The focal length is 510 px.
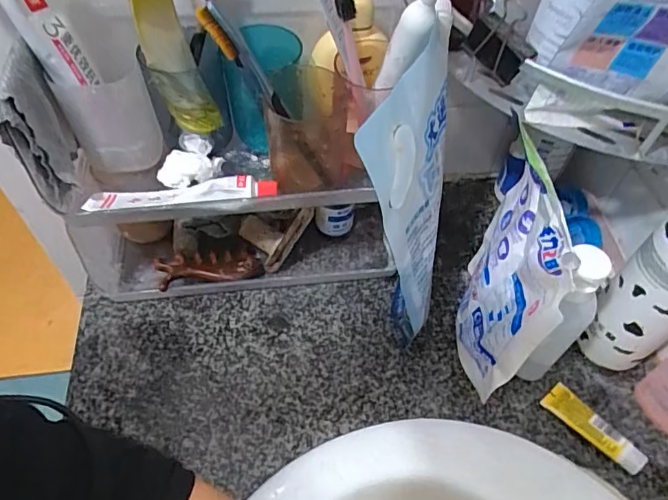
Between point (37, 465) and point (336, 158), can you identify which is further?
point (336, 158)

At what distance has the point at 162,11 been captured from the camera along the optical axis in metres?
0.43

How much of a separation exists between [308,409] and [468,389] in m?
0.16

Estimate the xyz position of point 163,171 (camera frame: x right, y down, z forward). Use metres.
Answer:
(-0.160, -0.074, 0.476)

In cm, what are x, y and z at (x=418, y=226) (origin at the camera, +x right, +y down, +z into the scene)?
(6.9, -1.9, 41.4)

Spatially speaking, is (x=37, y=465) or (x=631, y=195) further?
(x=631, y=195)

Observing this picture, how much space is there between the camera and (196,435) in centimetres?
47.4

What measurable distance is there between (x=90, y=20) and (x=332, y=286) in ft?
1.13

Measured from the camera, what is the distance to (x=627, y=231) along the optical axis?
0.55 metres

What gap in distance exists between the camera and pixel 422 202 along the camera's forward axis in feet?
1.33

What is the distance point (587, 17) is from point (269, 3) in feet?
0.94

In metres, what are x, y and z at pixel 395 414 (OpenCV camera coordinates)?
(0.059, 0.158, 0.487)

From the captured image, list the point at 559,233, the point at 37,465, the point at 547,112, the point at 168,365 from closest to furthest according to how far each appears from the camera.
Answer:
the point at 37,465 → the point at 559,233 → the point at 547,112 → the point at 168,365

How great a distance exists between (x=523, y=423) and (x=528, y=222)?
20.1 cm

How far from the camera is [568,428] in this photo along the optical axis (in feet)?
1.58

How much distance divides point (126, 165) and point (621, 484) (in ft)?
1.78

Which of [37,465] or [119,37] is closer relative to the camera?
[37,465]

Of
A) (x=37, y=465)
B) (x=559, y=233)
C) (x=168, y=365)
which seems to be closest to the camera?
(x=37, y=465)

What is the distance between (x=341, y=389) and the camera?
50.0cm

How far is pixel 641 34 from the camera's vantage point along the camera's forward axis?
35.1 cm

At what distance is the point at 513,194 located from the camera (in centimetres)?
47.5

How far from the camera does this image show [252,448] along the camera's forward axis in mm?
464

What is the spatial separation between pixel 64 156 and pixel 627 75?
46.1 centimetres
